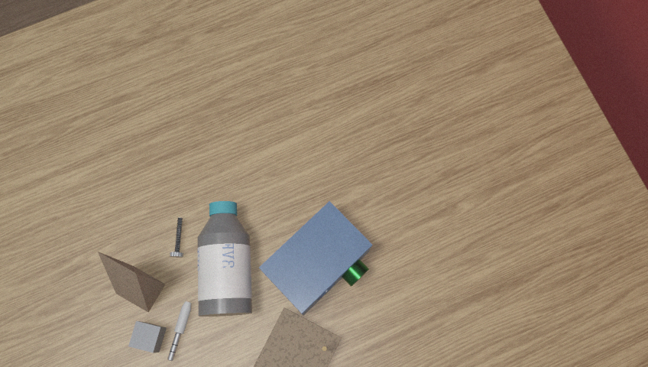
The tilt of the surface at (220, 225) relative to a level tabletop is 33 deg.
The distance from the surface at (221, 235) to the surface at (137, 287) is 9.7 centimeters.
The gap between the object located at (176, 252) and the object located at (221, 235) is 2.4 centimeters.
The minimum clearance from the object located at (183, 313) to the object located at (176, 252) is 4.8 centimeters.
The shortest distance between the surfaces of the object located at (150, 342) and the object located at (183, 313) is 1.0 centimeters.
